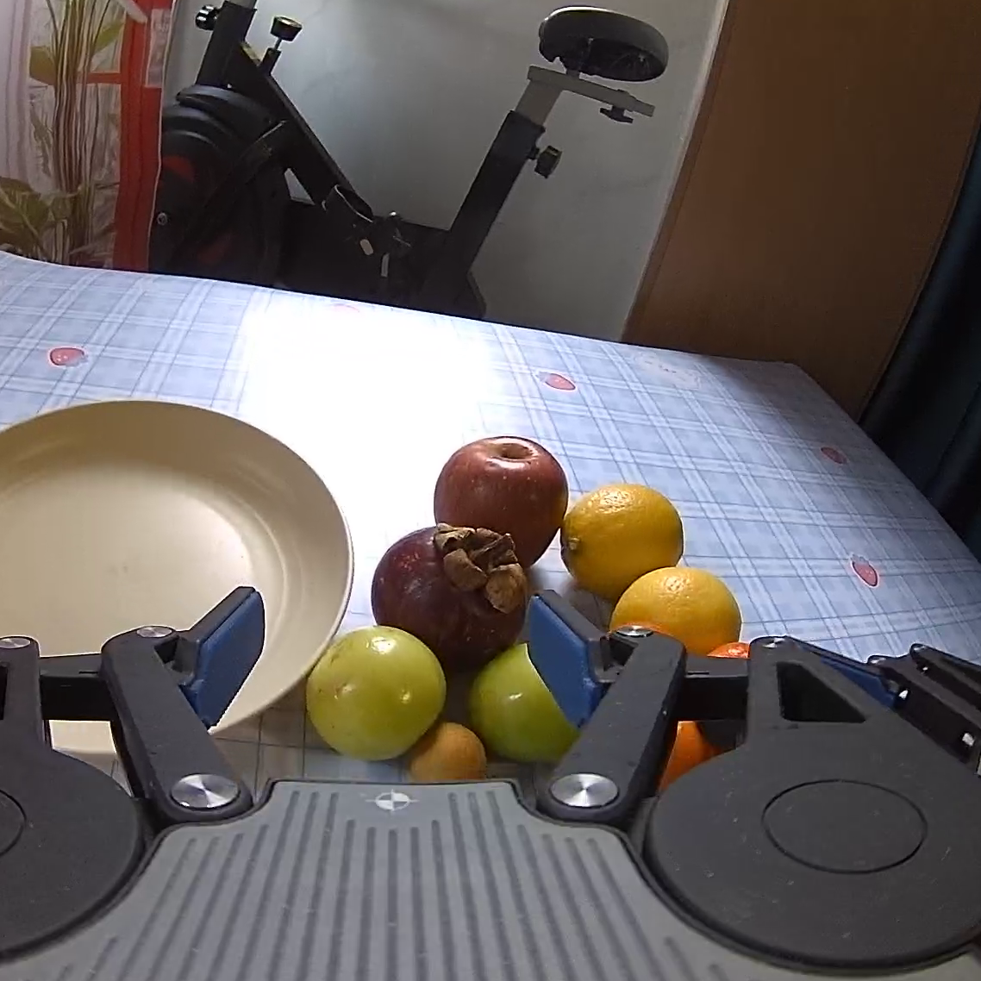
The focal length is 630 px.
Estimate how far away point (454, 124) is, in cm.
115.1
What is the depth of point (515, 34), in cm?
101.3
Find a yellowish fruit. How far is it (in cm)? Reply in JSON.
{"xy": [624, 532], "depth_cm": 25.8}
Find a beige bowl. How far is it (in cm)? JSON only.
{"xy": [88, 524], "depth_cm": 25.7}
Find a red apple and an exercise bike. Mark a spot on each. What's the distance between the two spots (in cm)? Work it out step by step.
Red apple: at (504, 484), depth ≈ 25.7 cm
Exercise bike: at (227, 216), depth ≈ 110.3 cm
Difference in the image plane ≈ 57.8 cm
Depth difference = 110.3 - 25.7 = 84.6 cm
Total distance = sqrt(difference in the image plane^2 + depth difference^2) = sqrt(57.8^2 + 84.6^2) = 102.5 cm
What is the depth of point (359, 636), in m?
0.199
